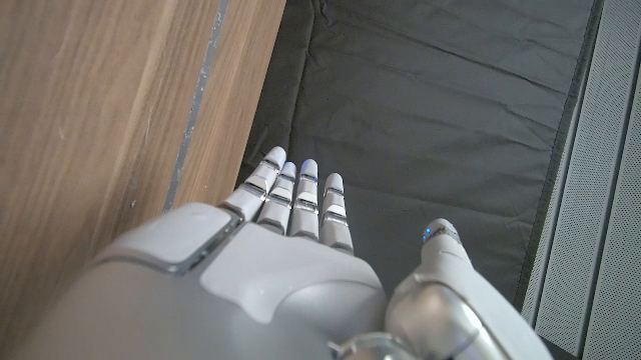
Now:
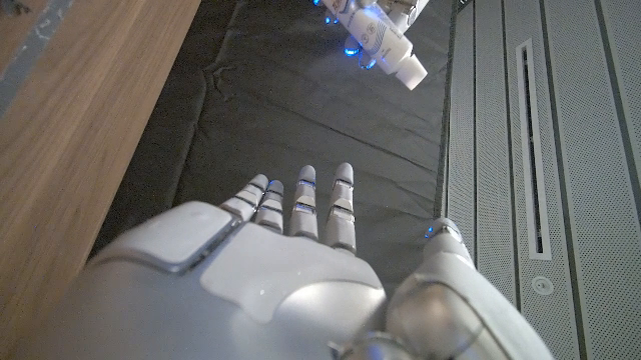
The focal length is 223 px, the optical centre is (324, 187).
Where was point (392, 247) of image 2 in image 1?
[492, 177]
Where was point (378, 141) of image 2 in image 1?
[487, 57]
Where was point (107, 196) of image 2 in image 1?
[253, 108]
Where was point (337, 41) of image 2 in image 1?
out of view
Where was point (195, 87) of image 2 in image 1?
[305, 15]
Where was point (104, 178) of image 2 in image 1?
[253, 92]
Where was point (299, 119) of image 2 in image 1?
[398, 38]
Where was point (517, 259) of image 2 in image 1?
out of view
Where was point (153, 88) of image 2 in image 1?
[277, 17]
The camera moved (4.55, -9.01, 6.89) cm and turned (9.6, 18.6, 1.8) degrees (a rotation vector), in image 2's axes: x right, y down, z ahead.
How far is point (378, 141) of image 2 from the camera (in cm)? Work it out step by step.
In image 1: (487, 57)
Lens distortion: small, but non-square pixels can throw off triangulation
Depth by eye ≈ 70.3 cm
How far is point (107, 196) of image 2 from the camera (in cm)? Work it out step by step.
In image 1: (253, 108)
Lens distortion: small
Without the rotation = (253, 108) rotated by (-9.6, -18.6, -1.8) degrees = (164, 142)
Disparity in x = 164 - 107 = 57 px
Pixels from centre = 164 - 324 = -160 px
Depth = (focal length × move right - pixels from centre × move ahead) / disparity = (223 × 4.55 - (-160) × 6.89) / 57 = (1014.65 - (-1102.4)) / 57 = 2117.05 / 57 = 37.1 cm
